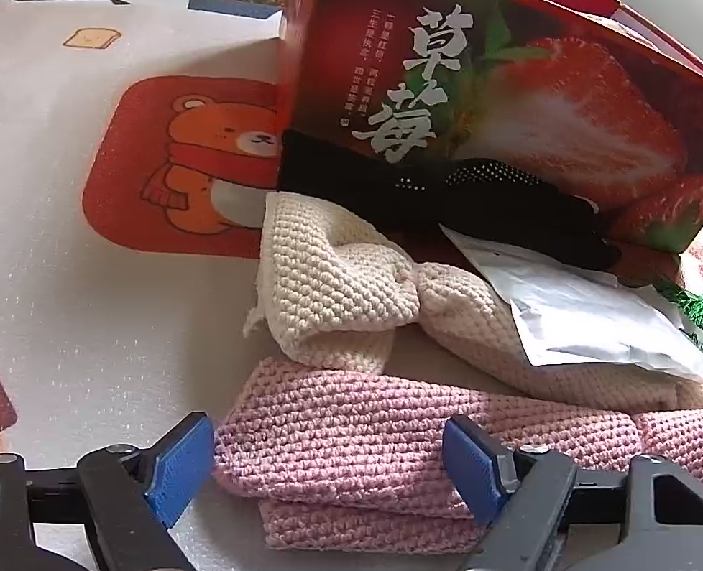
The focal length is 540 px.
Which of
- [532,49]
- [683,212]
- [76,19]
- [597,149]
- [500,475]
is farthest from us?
[76,19]

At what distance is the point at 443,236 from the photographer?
0.271 metres

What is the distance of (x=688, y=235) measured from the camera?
1.126ft

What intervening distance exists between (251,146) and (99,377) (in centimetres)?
17.2

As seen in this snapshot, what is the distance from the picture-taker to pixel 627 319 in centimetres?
22.1

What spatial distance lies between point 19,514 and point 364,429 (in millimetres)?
111

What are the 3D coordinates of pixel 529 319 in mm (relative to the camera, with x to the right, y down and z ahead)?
(69, 13, 201)

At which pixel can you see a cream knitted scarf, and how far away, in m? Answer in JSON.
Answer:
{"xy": [336, 285], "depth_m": 0.178}

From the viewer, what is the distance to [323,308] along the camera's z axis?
17.4 centimetres

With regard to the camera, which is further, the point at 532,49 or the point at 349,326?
the point at 532,49

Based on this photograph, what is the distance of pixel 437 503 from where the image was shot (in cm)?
15.6

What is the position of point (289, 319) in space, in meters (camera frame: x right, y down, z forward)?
(-0.020, 0.011, 0.173)

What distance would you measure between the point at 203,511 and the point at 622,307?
0.203 metres

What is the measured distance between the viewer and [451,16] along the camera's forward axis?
0.741 ft

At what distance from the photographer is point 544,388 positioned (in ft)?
0.669

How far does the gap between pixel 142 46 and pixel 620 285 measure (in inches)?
15.07

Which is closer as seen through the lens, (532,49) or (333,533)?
(333,533)

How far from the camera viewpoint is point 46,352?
176 mm
